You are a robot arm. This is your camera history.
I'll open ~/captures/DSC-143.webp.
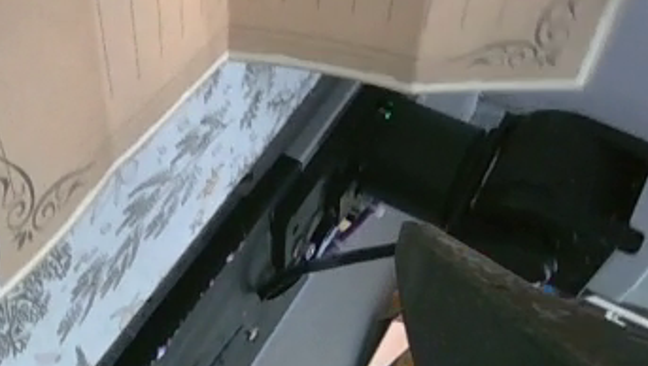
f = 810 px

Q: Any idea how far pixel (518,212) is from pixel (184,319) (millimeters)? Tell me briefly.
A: Just about 175 millimetres.
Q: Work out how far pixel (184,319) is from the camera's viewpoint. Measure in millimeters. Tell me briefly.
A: It's 365 millimetres away.
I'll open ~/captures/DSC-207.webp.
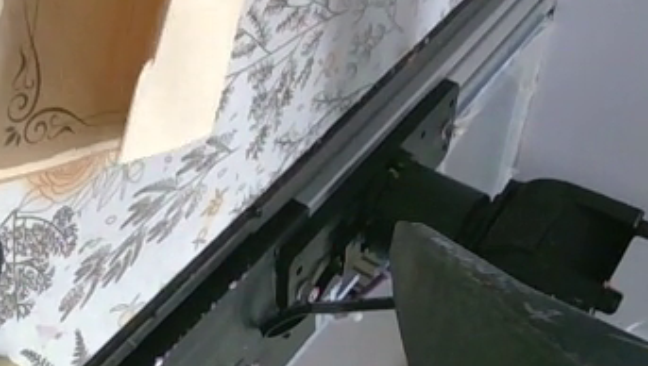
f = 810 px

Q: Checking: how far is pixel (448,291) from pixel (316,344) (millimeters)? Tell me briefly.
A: It comes to 445 millimetres.
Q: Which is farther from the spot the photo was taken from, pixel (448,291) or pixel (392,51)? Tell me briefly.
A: Pixel (392,51) is more distant.
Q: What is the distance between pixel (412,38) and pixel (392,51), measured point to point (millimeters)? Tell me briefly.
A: That's roughly 28 millimetres.
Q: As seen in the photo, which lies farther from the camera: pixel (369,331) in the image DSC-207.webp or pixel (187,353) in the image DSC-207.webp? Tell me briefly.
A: That's pixel (369,331) in the image DSC-207.webp.
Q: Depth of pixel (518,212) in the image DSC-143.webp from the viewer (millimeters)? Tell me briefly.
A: 423 millimetres, roughly.
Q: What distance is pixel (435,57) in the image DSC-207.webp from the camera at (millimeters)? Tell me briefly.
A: Its depth is about 549 millimetres.
